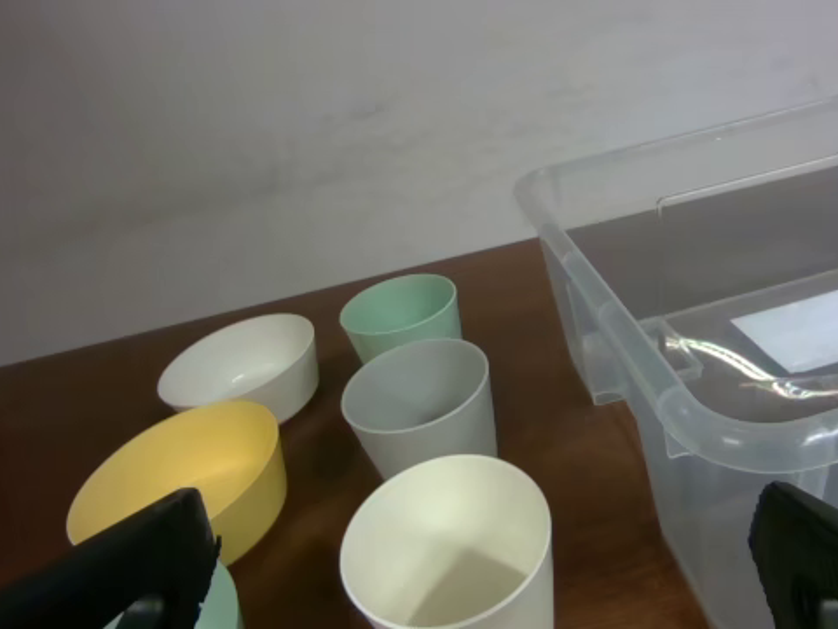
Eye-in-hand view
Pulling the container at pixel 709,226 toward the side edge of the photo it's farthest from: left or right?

Left.

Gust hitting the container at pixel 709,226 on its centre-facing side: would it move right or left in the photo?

Right.

